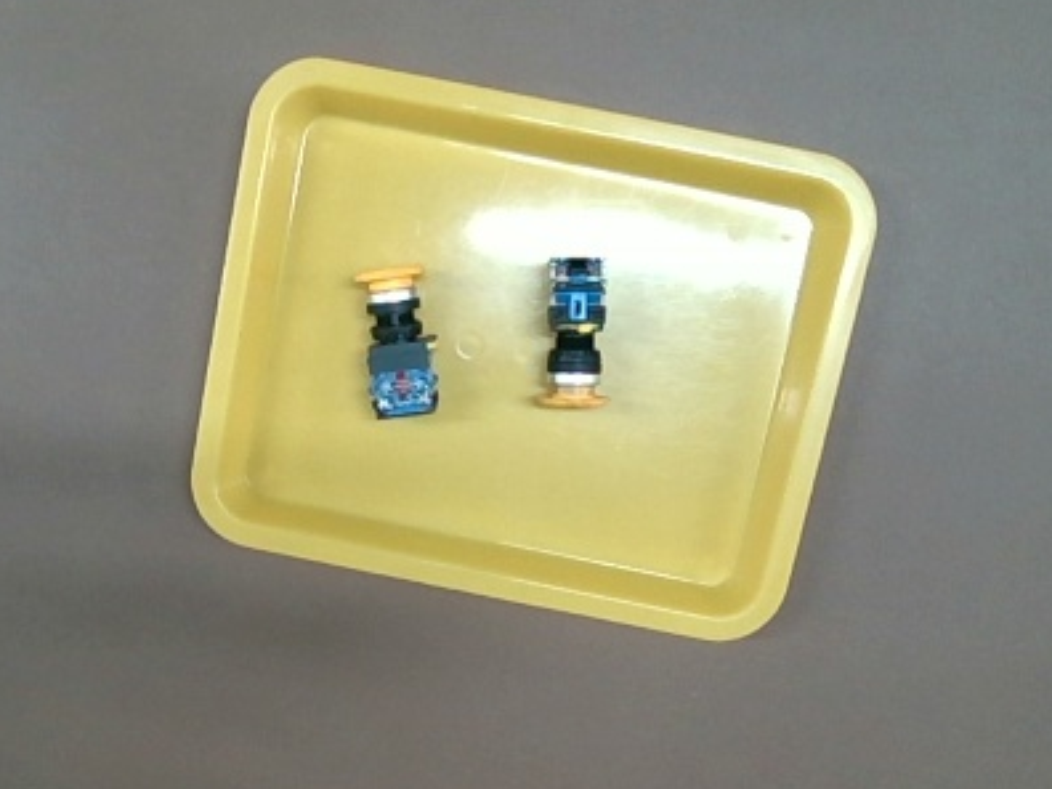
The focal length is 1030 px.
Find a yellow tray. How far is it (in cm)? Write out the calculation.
Pixel: (649, 508)
Edge pixels: (221, 288), (830, 410)
Apparent span = √((830 − 221)² + (410 − 288)²) = 621 px
Actual span ≈ 33.2 cm
Distance from the camera = focal length × actual span / apparent span = 1030 × 33.2 / 621 = 55.1 cm
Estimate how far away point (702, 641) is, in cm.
59.0
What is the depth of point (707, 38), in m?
0.545
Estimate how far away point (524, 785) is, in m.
0.609
